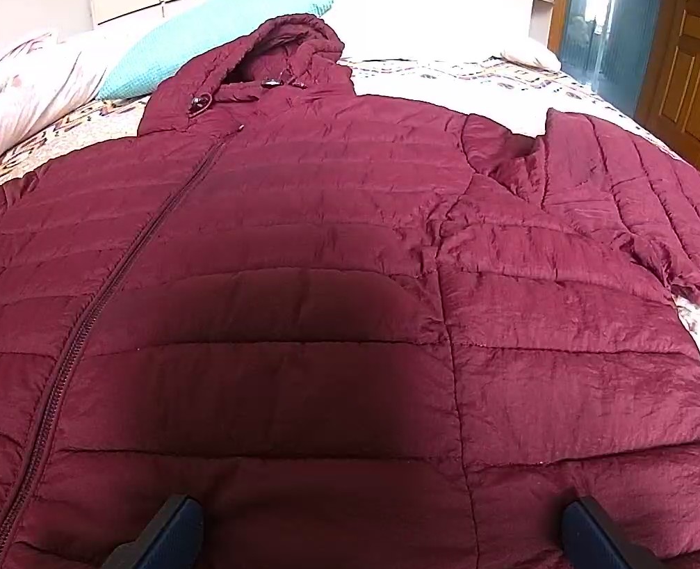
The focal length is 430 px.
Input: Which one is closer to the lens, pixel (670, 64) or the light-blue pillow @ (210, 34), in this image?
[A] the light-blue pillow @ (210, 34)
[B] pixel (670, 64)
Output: A
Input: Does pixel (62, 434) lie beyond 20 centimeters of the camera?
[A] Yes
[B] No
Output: B
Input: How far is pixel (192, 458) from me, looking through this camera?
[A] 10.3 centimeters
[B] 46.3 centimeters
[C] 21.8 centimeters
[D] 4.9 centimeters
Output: A
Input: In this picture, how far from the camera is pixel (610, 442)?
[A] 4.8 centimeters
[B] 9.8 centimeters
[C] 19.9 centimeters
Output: B
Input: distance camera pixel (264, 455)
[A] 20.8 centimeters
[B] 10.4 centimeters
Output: B
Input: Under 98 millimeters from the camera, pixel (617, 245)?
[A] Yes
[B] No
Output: B
